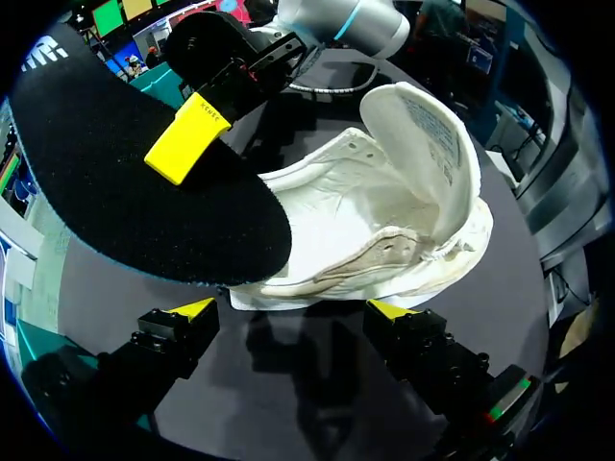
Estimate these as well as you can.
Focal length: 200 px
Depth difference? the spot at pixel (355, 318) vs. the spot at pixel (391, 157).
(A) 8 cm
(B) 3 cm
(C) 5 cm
(C)
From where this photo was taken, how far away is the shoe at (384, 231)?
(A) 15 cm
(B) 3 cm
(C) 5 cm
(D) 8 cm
(D)
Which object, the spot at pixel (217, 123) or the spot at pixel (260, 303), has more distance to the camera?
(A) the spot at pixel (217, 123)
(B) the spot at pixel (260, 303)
(B)
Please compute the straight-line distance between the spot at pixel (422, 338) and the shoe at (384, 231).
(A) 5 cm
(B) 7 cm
(A)
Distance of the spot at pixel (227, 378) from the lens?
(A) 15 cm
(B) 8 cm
(A)
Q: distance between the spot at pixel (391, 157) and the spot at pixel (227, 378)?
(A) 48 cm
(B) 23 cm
(B)
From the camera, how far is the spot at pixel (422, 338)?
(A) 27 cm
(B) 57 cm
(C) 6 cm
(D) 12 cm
(C)
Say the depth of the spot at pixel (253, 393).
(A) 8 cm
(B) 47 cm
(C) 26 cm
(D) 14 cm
(D)
